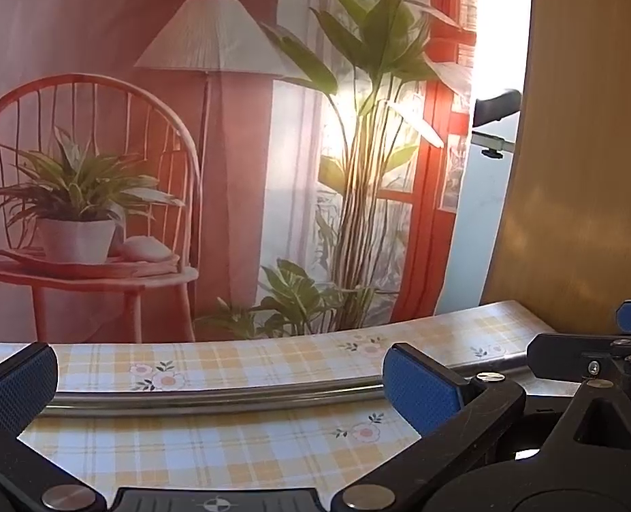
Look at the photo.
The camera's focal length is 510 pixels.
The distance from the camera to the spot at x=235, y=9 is 726 mm.
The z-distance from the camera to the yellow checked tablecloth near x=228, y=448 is 468 mm.
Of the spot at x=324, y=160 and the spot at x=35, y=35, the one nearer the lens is the spot at x=35, y=35.
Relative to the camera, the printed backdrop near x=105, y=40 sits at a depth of 691 mm.
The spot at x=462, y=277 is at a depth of 1135 mm.
